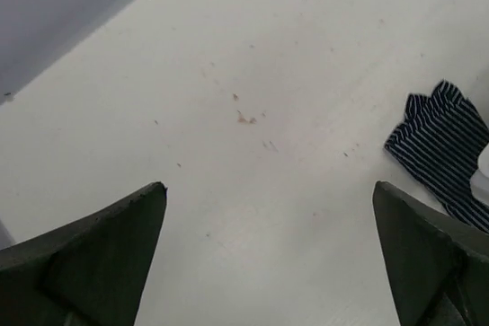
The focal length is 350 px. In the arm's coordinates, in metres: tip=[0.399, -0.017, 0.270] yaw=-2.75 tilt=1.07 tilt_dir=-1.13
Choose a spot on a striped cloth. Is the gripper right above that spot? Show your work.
Striped cloth: pixel (442, 135)
Spot straight below the gripper: (300, 202)
Gap right in the image ≈ 0.169 m
Gap up in the image ≈ 0.076 m
Image right, in the arm's axes = (cos(yaw), sin(yaw)) = (cos(-2.75), sin(-2.75)) = (-0.924, -0.382)
Image up, in the arm's axes = (-sin(yaw), cos(yaw)) = (0.382, -0.924)
Move = gap right · image right + gap up · image up = 0.169 · (-0.924, -0.382) + 0.076 · (0.382, -0.924) = (-0.127, -0.135) m
Target = tip + move = (0.399, -0.017) + (-0.127, -0.135) = (0.272, -0.152) m
Distance to move = √((-0.127)² + (-0.135)²) = 0.185 m
Lined up (within 0.02 m)? 0.185 ≥ 0.02, so no
